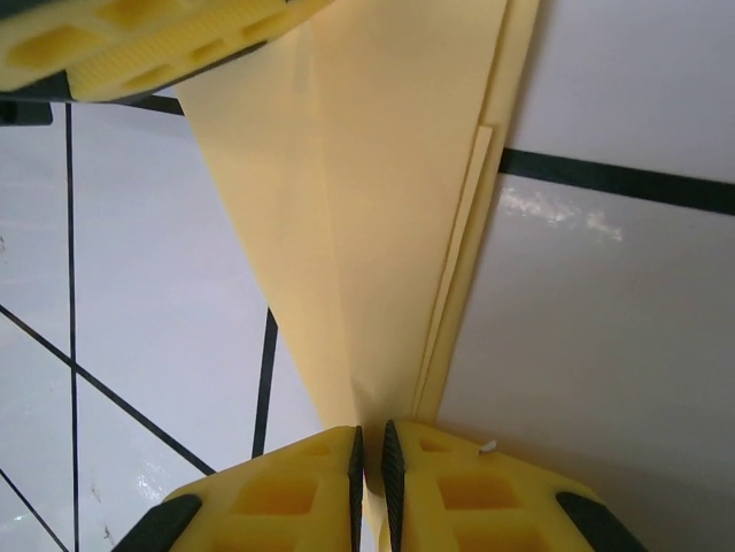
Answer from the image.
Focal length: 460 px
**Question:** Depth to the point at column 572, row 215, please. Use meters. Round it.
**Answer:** roughly 0.07 m

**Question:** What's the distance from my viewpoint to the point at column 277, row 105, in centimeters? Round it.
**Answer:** roughly 10 cm

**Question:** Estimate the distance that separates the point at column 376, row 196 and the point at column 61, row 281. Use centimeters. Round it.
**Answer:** roughly 14 cm

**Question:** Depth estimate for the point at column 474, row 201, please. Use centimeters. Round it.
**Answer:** roughly 8 cm

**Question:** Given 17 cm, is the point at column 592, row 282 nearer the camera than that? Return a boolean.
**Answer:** true

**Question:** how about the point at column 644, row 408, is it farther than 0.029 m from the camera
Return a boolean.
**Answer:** true

